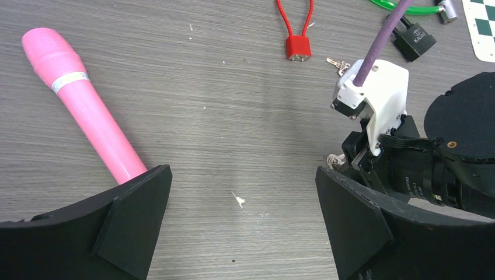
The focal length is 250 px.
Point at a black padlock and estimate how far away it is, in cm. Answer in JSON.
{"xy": [413, 42], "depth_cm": 41.2}
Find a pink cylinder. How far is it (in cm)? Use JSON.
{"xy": [55, 61], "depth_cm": 26.1}
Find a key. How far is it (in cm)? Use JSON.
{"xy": [337, 63], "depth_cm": 39.5}
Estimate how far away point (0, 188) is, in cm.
26.1
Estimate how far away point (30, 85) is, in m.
0.287
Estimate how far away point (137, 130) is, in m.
0.305
